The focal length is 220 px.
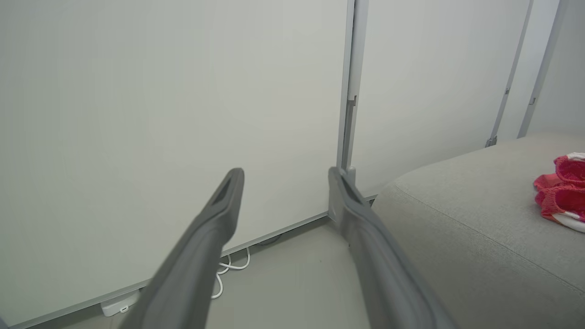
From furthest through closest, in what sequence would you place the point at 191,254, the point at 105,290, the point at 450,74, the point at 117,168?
the point at 450,74 → the point at 105,290 → the point at 117,168 → the point at 191,254

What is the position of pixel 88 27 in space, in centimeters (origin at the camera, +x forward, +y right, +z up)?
(38.2, -36.8, 23.4)

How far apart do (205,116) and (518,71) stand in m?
1.58

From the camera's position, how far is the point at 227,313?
58.4 cm

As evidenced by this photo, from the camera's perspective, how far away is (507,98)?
1203mm

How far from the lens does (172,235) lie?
58.6 centimetres

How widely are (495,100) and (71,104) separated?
5.753ft

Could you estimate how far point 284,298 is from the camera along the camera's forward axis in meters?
0.62

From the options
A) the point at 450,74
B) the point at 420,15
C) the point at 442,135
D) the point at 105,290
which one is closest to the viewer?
the point at 105,290

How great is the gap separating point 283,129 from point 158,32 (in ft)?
1.19

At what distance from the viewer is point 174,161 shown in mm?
530

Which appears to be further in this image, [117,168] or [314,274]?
[314,274]

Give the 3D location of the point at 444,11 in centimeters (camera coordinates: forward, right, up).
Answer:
(78.2, 55.0, 52.7)

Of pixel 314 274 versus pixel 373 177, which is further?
pixel 373 177

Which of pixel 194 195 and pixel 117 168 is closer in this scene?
pixel 117 168

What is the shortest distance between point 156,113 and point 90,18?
0.646 feet

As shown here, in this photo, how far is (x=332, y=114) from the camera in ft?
2.35

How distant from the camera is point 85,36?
0.38 metres

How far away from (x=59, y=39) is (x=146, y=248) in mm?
487

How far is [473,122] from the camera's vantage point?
3.817 ft

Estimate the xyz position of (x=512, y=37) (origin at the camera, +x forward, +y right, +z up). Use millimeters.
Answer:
(1062, 1109, 604)

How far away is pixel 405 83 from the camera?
818 millimetres

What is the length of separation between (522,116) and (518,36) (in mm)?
420
